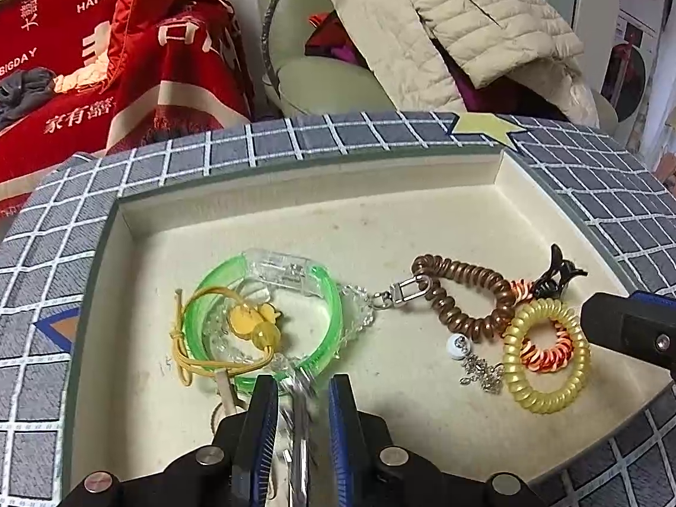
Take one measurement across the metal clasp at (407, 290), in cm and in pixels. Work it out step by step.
True size ≈ 3.2 cm
Opposite edges: (371, 303), (430, 283)
Size in the image = √((430 − 371)² + (303 − 283)²) = 62 px
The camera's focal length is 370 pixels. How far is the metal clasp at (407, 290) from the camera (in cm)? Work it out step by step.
Distance from the camera = focal length × true size ÷ size in the image = 370 × 3.2 ÷ 62 = 19.1 cm
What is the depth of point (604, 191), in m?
0.27
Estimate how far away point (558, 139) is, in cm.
33.5
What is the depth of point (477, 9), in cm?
43.0
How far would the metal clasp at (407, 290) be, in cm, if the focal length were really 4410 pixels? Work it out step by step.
Distance from the camera = focal length × true size ÷ size in the image = 4410 × 3.2 ÷ 62 = 227.6 cm
